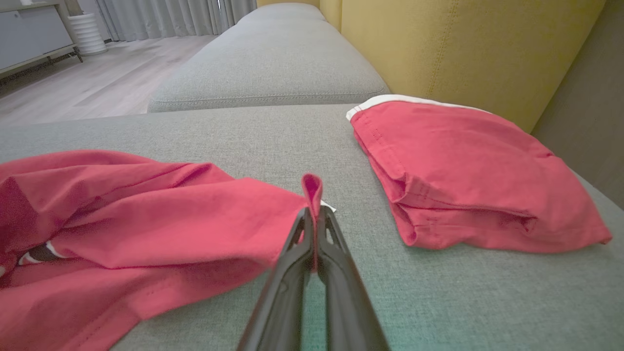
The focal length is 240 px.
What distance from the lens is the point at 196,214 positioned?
5.27 inches

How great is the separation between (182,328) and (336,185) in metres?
0.139

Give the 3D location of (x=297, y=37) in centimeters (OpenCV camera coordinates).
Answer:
(-5.0, -51.4, 77.6)

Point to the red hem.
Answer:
(312, 187)

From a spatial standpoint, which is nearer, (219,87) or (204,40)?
(219,87)

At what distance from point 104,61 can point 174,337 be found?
3079 millimetres

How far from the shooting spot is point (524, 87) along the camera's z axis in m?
0.451

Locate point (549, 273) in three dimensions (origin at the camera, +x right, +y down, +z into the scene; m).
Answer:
(0.152, 0.051, 0.147)

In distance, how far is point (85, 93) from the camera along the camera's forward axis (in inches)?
59.55

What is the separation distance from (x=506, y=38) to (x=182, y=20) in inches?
145.94

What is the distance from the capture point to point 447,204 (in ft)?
0.513

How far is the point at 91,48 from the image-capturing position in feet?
7.748

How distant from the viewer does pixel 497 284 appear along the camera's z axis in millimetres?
141

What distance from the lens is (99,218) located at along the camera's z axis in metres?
0.137

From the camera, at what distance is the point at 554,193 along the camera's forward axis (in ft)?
0.531

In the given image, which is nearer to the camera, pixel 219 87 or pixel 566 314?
pixel 566 314

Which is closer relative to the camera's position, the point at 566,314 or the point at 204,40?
the point at 566,314

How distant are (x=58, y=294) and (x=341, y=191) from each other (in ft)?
0.579
